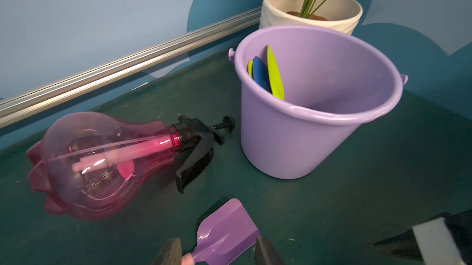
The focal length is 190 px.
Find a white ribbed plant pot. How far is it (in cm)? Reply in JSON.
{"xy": [342, 10], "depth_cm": 41.5}
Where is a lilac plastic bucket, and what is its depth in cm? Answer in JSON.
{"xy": [342, 80], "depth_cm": 31.3}
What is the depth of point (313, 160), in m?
0.284
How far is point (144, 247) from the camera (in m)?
0.273
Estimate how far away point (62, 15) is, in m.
0.338
